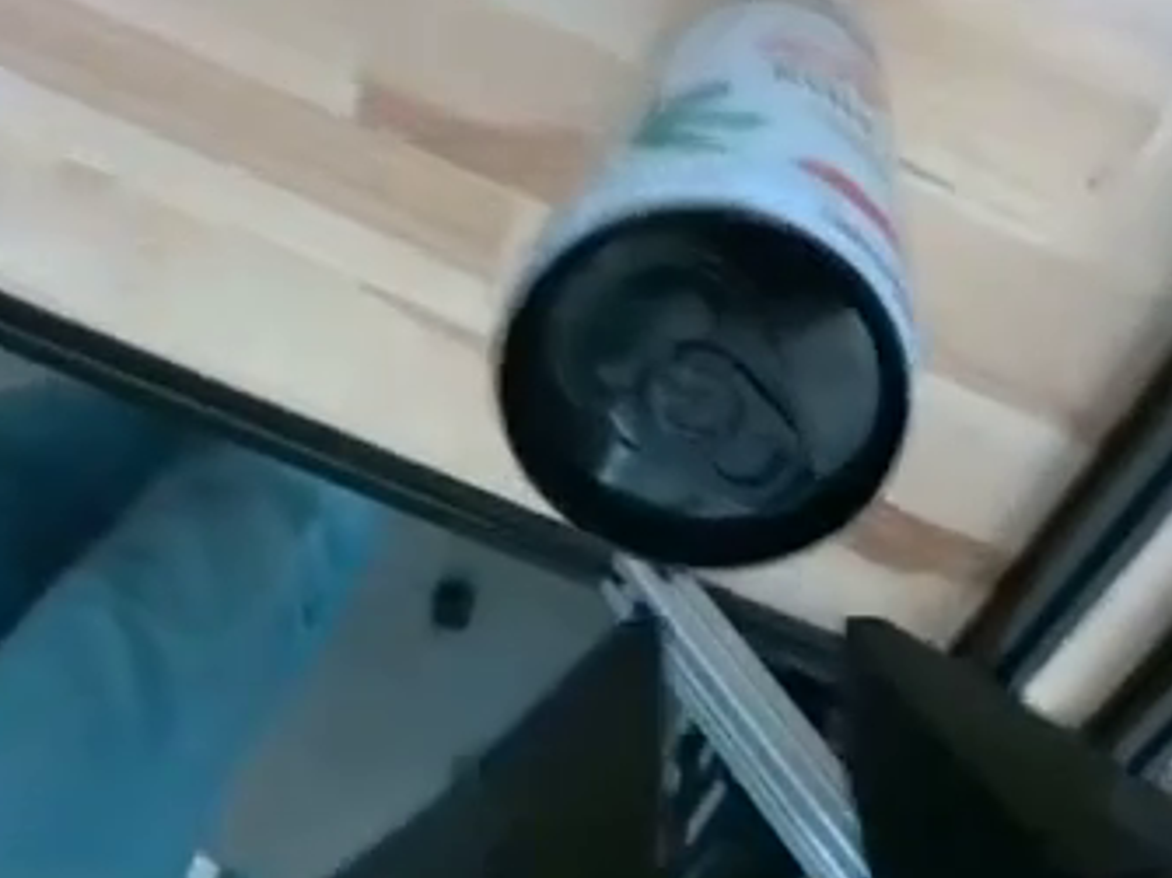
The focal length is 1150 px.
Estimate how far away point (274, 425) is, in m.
0.358
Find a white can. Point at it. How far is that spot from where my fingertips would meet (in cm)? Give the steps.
Where the fingertips would meet: at (779, 675), depth ≈ 10.9 cm
White can: at (711, 302), depth ≈ 14.4 cm
Forward = object depth - fingertip depth = 14.4 - 10.9 = 3.5 cm
Right of the fingertips ≈ -0.5 cm
Down from the fingertips ≈ -4.1 cm
Distance = sqrt(forward^2 + right^2 + down^2) = sqrt(3.5^2 + (-0.5)^2 + (-4.1)^2) = 5.4 cm
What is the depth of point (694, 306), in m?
0.144
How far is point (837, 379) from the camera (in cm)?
14.7
